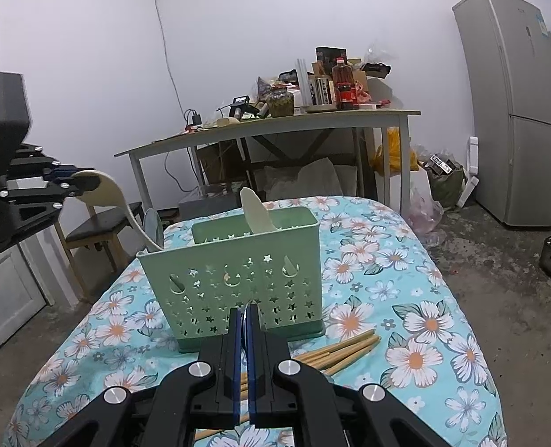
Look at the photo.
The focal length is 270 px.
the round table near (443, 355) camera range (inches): 9.0
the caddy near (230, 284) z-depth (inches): 10.6
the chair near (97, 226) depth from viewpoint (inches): 44.4
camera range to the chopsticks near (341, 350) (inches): 10.6
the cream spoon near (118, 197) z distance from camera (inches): 9.5
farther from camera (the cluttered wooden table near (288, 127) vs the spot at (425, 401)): cluttered wooden table near (288, 127)
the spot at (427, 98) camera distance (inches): 69.0
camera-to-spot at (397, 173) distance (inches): 62.4
